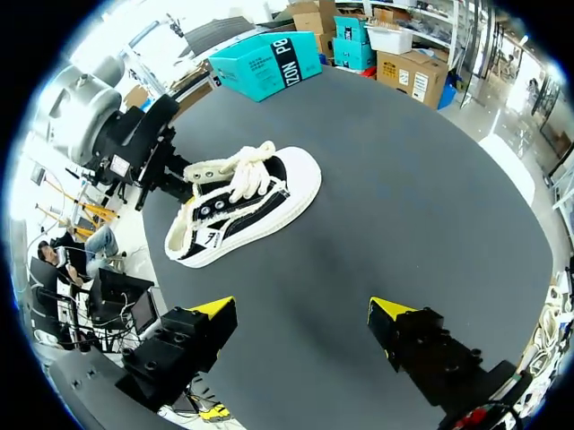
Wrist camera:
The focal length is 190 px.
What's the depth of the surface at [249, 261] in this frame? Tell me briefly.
The z-distance from the camera to the surface at [249, 261] is 10.1 in.
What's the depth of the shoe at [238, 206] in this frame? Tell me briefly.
The z-distance from the camera to the shoe at [238, 206] is 8.5 in.
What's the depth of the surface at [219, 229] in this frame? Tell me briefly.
The z-distance from the camera to the surface at [219, 229] is 8.7 in.
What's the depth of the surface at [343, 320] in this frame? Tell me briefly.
The z-distance from the camera to the surface at [343, 320] is 8.1 in.
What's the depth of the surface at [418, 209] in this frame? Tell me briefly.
The z-distance from the camera to the surface at [418, 209] is 9.1 in.
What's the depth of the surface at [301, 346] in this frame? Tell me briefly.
The z-distance from the camera to the surface at [301, 346] is 8.0 in.
